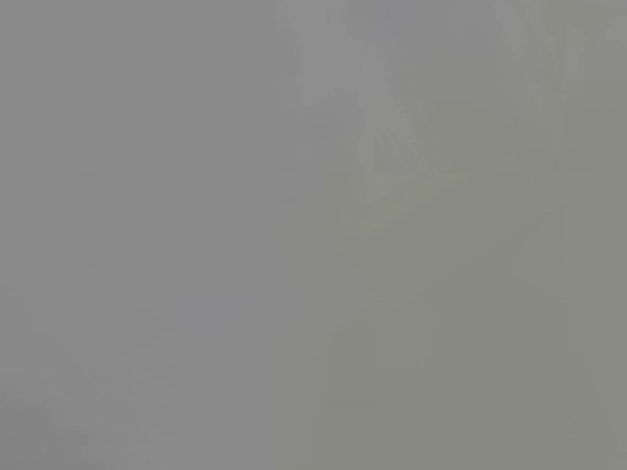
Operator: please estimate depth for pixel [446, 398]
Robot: Roughly 71.5 cm from the viewpoint.
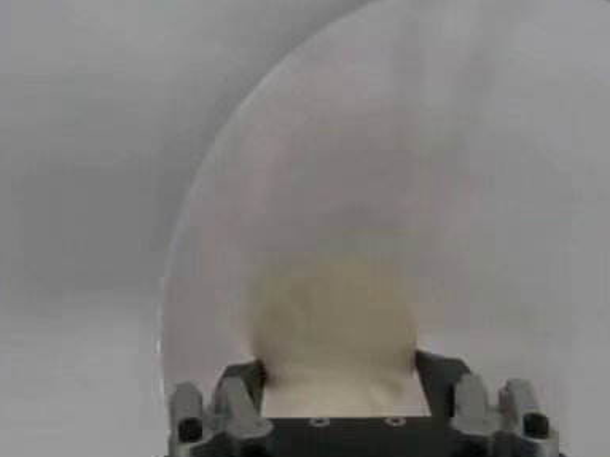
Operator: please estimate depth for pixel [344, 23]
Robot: Roughly 21.8 cm from the viewpoint.
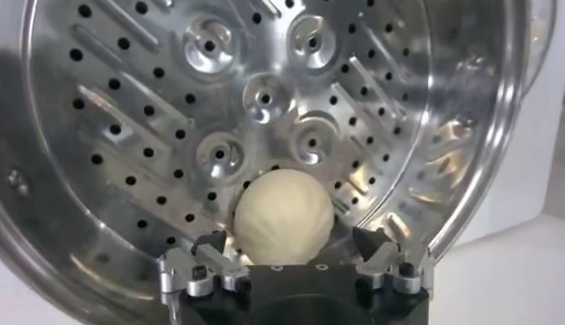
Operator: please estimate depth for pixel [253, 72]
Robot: Roughly 21.9 cm from the viewpoint.
